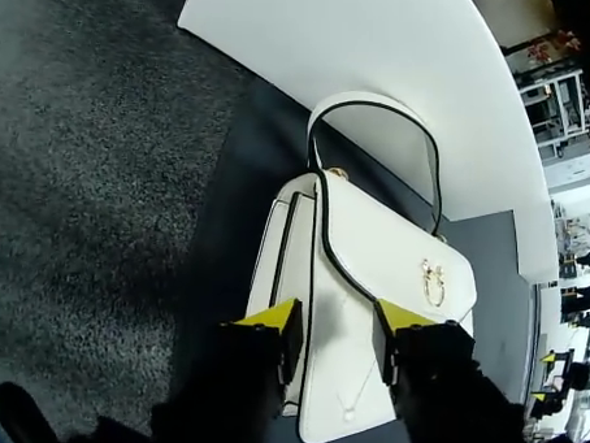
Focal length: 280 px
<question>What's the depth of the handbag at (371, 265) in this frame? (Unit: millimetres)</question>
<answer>132</answer>
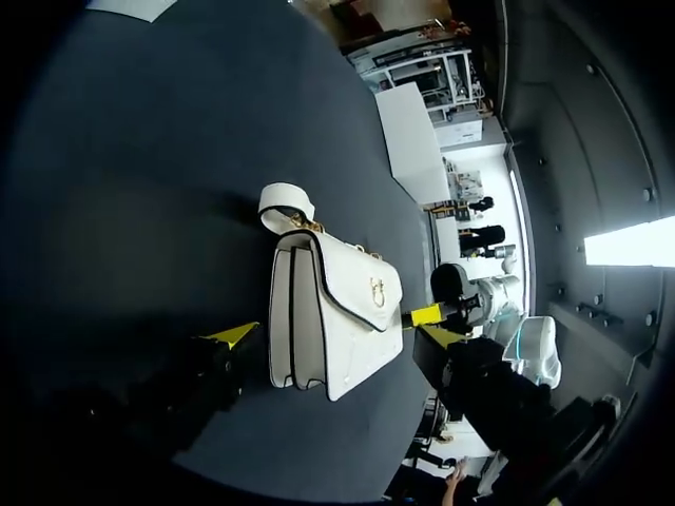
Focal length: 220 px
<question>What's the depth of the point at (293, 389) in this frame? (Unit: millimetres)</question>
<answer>191</answer>
